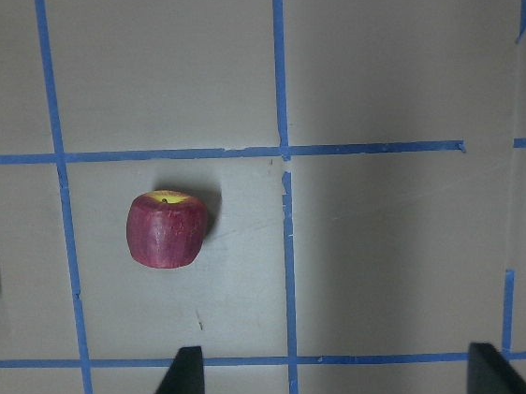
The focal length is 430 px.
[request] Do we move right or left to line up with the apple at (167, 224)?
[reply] Left, that's it.
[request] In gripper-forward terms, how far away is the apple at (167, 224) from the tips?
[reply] Looks like 24.1 cm.
